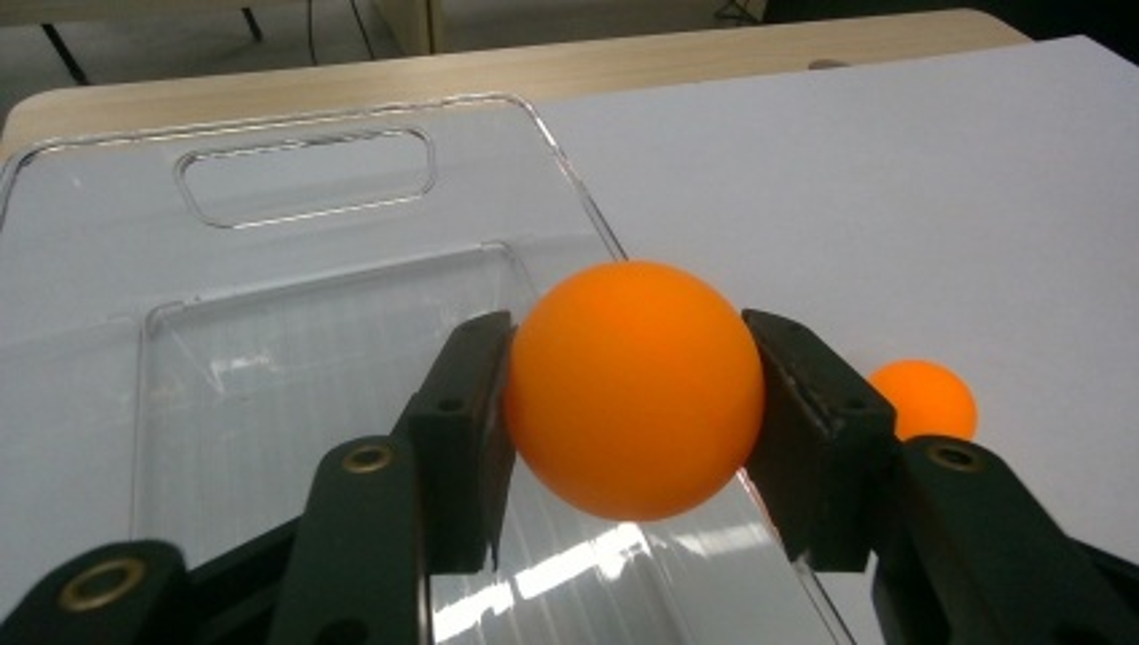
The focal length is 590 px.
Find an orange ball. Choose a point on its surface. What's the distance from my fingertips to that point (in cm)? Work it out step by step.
Where the fingertips would meet: at (619, 361), depth ≈ 11.4 cm
Orange ball: at (635, 382), depth ≈ 7.0 cm
Forward = object depth − fingertip depth = 7.0 − 11.4 = -4.4 cm
Right of the fingertips ≈ -0.2 cm
Down from the fingertips ≈ 0.0 cm
Total distance = √(forward² + right² + down²) = √((-4.4)² + (-0.2)² + 0.0²) = 4.4 cm
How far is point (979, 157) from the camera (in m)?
0.372
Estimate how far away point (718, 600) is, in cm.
19.0
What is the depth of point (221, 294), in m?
0.240
